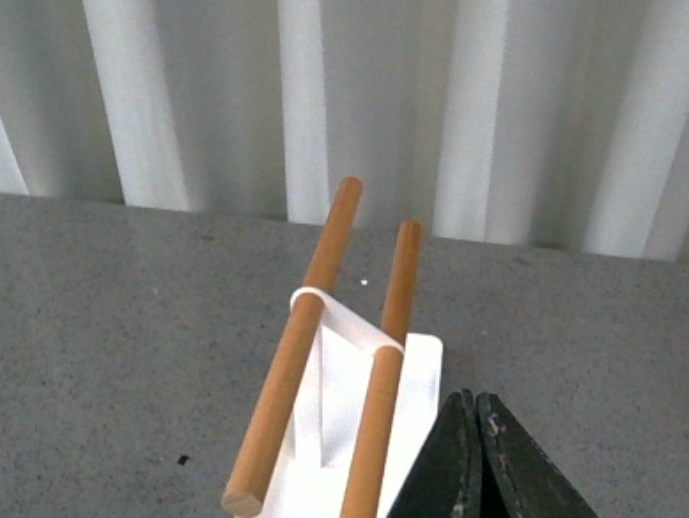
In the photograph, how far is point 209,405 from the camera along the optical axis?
1.545 feet

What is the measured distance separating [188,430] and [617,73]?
0.417 metres

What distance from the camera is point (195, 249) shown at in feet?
2.065

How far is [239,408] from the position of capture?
0.467m

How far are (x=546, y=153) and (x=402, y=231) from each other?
0.215 m

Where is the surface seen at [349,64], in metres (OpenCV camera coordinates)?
(0.005, -0.155, 0.568)

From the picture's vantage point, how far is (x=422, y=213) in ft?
2.167

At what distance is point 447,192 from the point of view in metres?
0.628

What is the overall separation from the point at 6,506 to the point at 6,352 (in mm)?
141

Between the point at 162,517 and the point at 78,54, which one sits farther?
the point at 78,54

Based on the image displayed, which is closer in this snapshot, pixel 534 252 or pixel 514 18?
pixel 514 18

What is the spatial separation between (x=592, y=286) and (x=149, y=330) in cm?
36.2

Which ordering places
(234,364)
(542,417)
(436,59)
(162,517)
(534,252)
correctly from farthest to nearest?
1. (534,252)
2. (436,59)
3. (234,364)
4. (542,417)
5. (162,517)

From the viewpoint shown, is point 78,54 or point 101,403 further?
point 78,54

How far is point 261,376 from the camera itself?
1.617ft

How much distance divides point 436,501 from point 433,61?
20.96 inches

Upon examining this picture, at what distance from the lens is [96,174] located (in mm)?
722

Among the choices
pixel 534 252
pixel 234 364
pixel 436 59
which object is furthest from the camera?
pixel 534 252

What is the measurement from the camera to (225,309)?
1.830 ft

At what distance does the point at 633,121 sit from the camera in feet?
1.814

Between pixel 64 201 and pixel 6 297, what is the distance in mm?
154

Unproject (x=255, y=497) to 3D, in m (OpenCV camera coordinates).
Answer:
(-0.030, 0.081, 0.240)

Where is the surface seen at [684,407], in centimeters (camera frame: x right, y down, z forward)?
(23.5, 10.2, 47.0)
